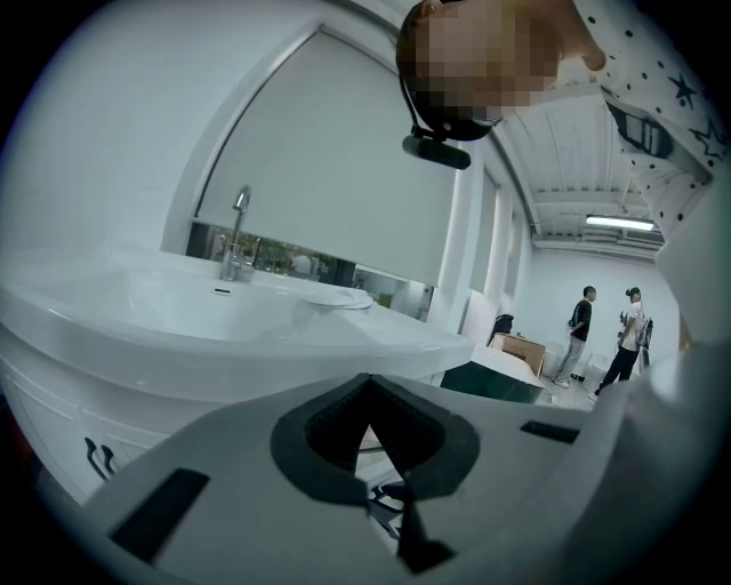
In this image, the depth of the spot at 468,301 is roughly 2040 millimeters.
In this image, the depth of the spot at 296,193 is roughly 684 millimeters.
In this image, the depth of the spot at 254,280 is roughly 484 millimeters.
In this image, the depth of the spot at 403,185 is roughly 994 millimeters.
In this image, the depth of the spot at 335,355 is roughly 157 millimeters.
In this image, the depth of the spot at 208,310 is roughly 345 millimeters.
